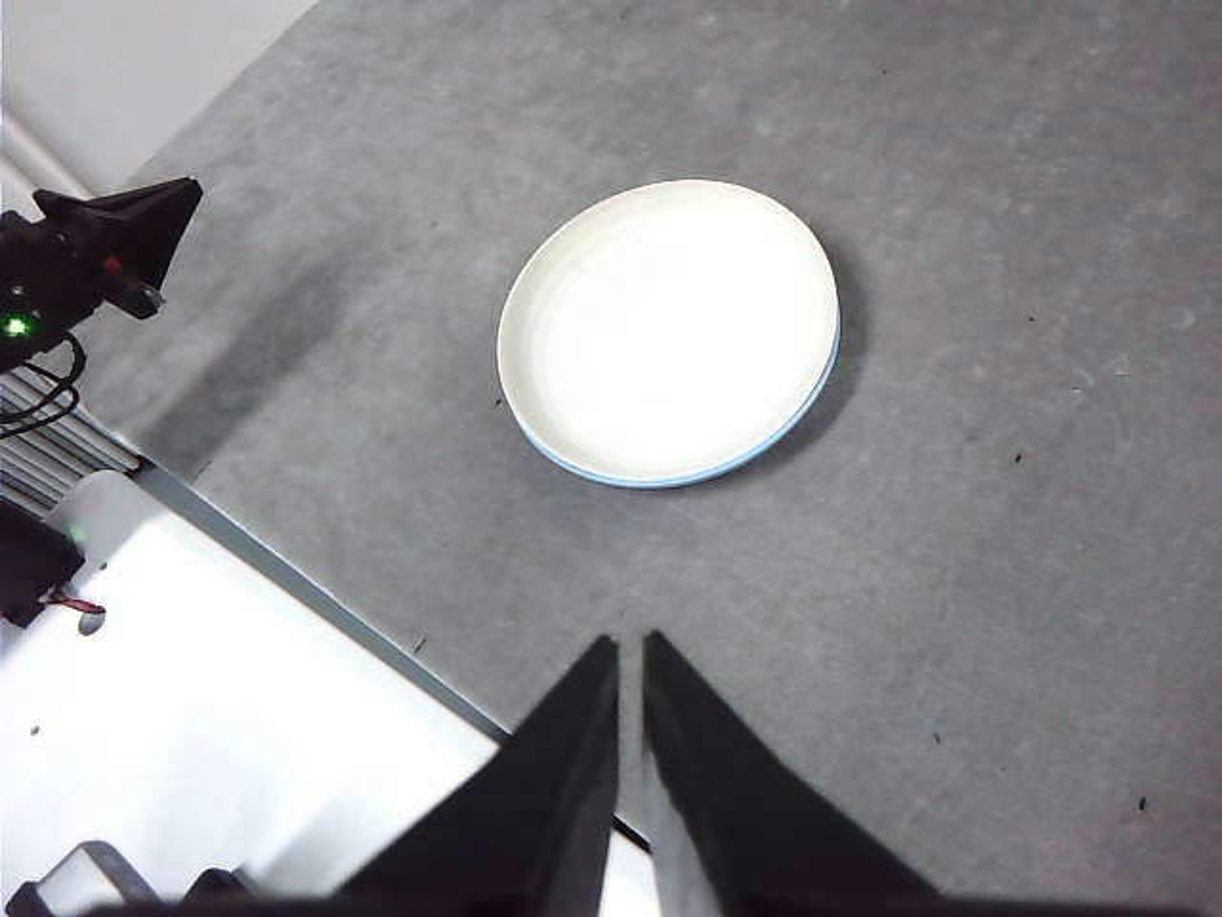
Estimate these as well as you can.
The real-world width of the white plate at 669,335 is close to 20.0 centimetres.
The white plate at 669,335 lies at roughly 52.0 centimetres from the camera.
